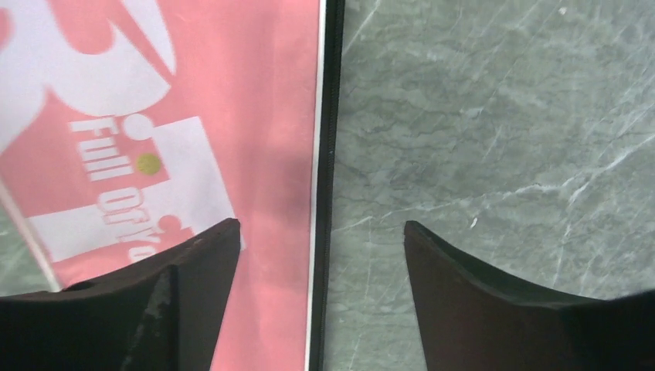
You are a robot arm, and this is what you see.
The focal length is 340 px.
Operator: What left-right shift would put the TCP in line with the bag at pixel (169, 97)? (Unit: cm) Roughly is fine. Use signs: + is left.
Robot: 7
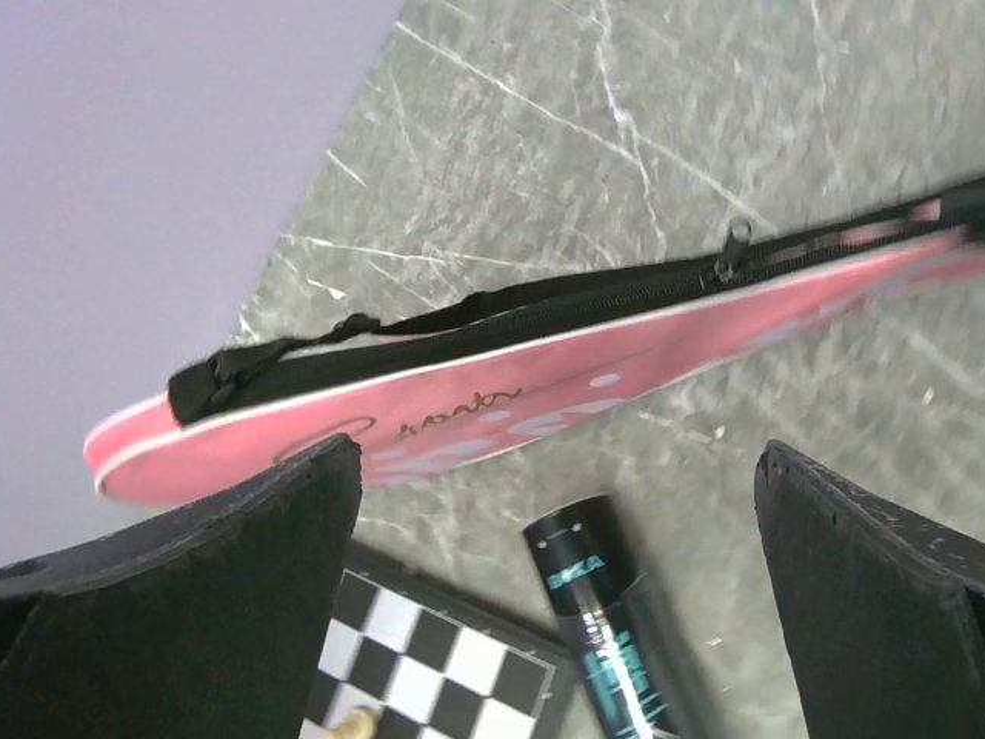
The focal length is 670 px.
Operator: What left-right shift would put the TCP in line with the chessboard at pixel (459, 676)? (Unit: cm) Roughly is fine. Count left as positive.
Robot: 8
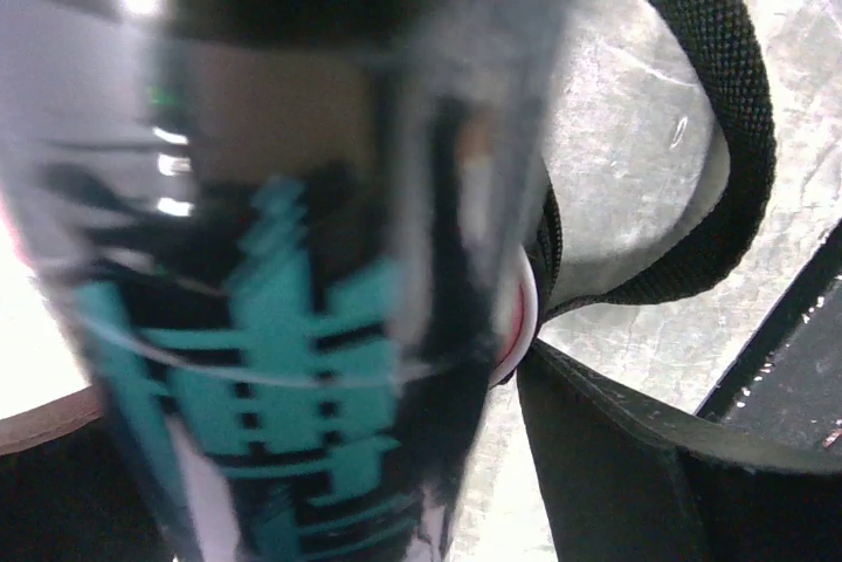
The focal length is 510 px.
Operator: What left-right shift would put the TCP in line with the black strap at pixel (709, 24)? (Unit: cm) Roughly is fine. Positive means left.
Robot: -7
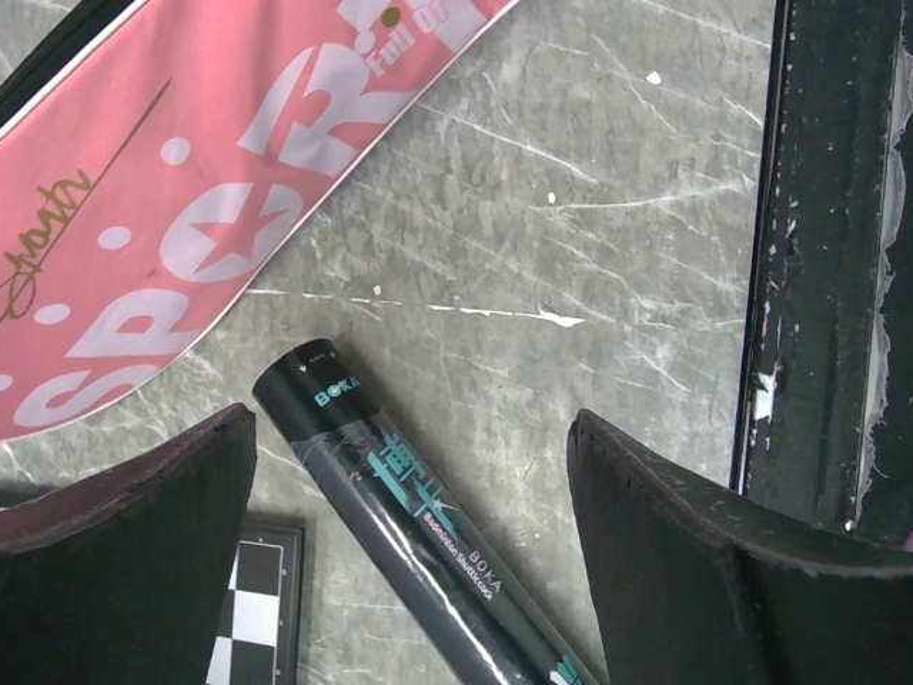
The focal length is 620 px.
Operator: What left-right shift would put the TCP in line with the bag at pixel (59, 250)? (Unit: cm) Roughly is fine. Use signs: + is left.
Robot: 20
